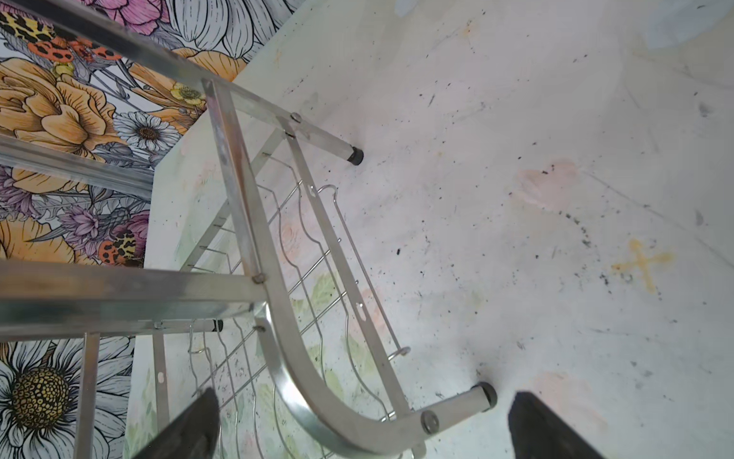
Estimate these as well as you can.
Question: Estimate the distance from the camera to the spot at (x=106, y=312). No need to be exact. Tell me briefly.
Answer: Maybe 9cm.

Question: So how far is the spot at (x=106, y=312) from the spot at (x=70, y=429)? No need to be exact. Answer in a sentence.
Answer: I'd say 80cm.

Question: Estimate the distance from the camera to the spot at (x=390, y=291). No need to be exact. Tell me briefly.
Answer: 28cm, roughly.

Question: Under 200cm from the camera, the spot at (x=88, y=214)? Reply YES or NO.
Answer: YES

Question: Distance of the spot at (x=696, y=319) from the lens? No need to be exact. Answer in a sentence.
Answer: I'd say 16cm.

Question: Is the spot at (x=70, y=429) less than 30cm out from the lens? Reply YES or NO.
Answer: NO

